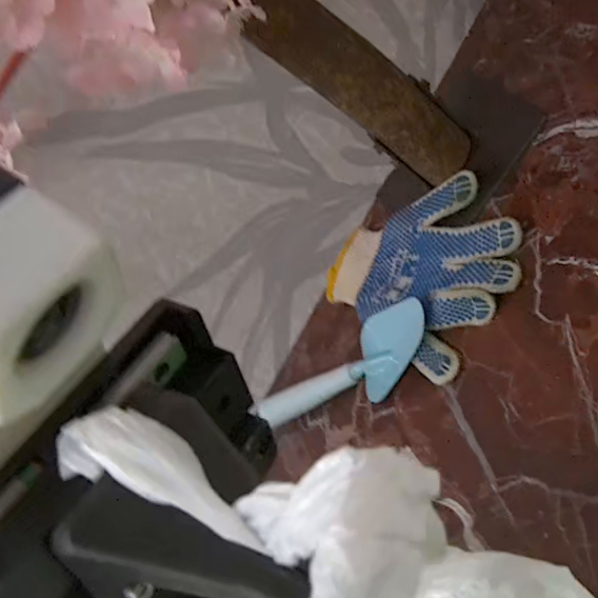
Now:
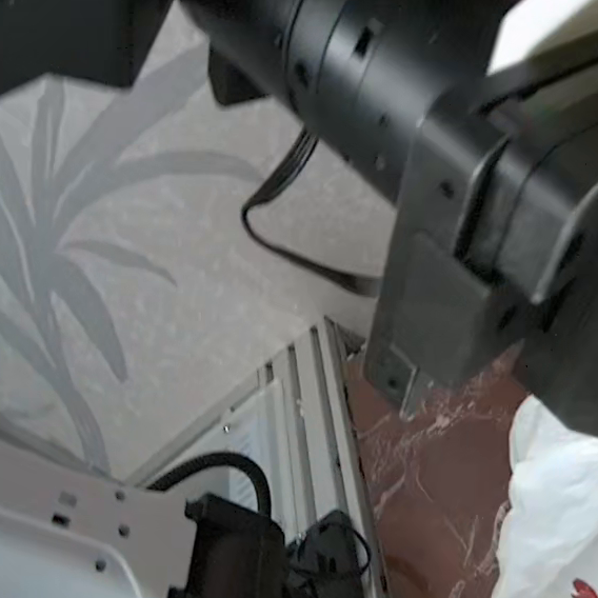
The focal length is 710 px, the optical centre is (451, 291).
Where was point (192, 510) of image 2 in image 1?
out of view
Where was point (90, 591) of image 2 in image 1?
out of view
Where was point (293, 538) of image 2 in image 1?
out of view
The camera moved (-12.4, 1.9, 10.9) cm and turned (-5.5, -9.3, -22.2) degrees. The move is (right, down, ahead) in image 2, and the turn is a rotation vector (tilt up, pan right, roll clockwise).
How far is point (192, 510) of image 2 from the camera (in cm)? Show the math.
In image 1: out of view, so can't triangulate
Depth by eye ~ 37.5 cm
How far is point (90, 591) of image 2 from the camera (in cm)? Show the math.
In image 1: out of view, so can't triangulate
Depth by eye ~ 32.7 cm
